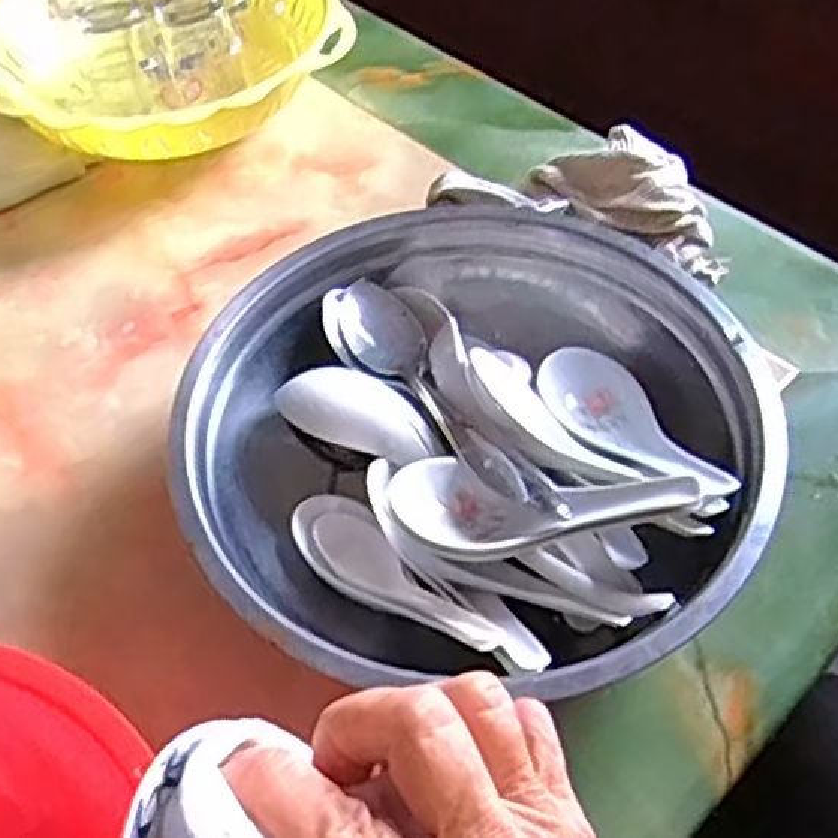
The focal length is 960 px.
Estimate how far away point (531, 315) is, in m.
0.42
